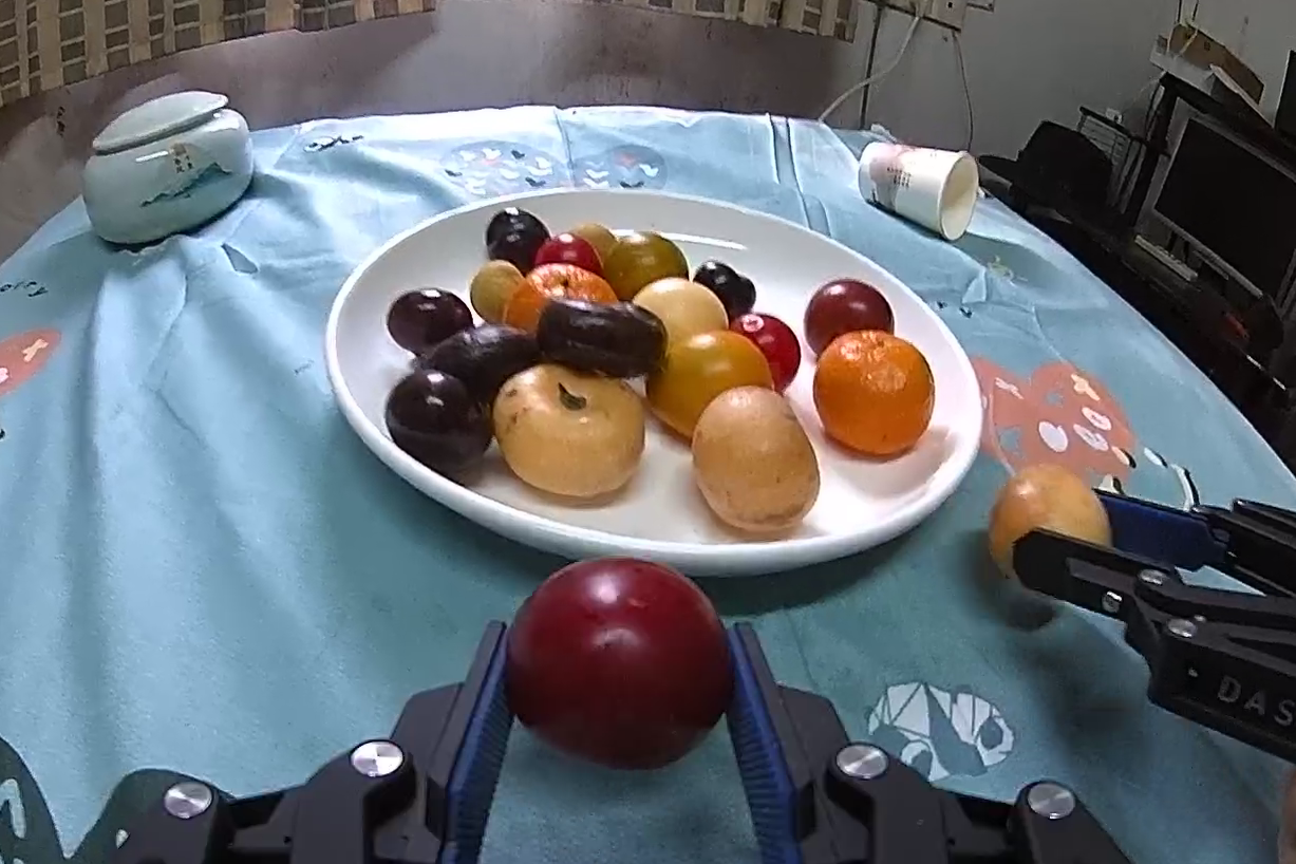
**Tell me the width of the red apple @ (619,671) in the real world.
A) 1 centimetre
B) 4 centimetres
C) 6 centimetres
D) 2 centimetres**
B)

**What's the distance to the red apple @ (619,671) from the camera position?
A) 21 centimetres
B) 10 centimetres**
B)

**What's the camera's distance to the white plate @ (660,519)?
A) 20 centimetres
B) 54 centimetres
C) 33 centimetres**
A)

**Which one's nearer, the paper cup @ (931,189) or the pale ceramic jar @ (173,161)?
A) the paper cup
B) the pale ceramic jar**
B)

